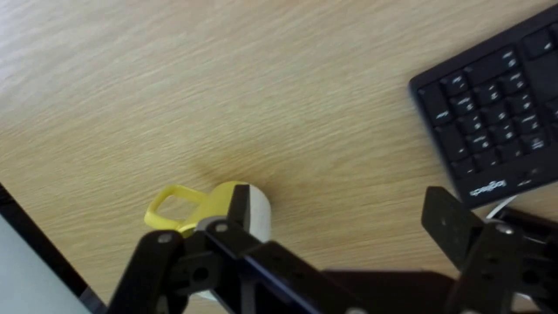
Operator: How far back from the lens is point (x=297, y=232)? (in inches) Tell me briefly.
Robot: 15.6 in from the camera.
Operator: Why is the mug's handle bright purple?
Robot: The mug's handle isn't purple; it is yellow.
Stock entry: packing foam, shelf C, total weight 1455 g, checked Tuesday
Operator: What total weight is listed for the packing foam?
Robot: 1455 g
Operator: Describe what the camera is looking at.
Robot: The view looks down on a light wood-grain surface with a yellow and white mug near the bottom left and part of a black keyboard at the right. Black gripper parts fill the bottom edge, and a pale grey object with a black border shows in the lower left corner.
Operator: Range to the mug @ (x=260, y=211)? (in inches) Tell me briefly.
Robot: The depth is 12.7 in.
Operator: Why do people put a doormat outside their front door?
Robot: It lets people wipe dirt and water off their shoes before they come inside.
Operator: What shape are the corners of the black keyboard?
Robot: Rounded
